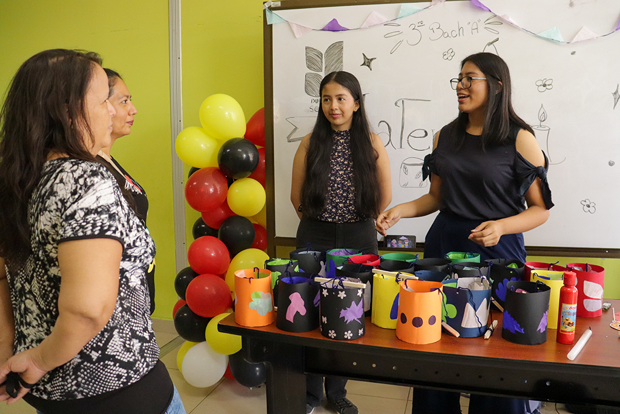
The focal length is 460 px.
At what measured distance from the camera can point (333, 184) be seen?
225 centimetres

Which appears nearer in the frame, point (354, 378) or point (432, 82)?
point (354, 378)

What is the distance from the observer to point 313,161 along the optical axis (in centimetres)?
227

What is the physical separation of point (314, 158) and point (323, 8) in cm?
95

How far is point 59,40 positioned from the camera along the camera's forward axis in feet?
11.3

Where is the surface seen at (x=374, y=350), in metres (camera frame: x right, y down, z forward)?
(0.16, 0.36, 1.17)

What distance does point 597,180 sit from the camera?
2416 millimetres

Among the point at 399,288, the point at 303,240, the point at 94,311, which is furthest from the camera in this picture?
the point at 303,240

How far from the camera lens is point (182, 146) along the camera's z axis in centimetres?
253

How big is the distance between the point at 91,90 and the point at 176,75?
2364 mm

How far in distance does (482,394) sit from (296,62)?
2031 millimetres

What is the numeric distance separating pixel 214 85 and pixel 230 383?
188cm

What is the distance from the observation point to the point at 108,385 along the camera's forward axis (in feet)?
3.07

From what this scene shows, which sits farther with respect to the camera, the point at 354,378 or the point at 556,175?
the point at 556,175

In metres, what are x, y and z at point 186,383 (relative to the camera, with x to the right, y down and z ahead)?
(-0.70, 1.00, 2.64)

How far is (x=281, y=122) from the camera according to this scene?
2732 mm

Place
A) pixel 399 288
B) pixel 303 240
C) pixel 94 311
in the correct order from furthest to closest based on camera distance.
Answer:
pixel 303 240, pixel 399 288, pixel 94 311

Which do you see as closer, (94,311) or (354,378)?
(94,311)

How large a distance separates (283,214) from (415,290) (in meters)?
1.60

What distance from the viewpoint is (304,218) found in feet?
7.66

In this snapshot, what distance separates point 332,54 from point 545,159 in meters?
1.36

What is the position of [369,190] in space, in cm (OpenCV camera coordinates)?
(29, -8, 223)

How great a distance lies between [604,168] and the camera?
94.6 inches
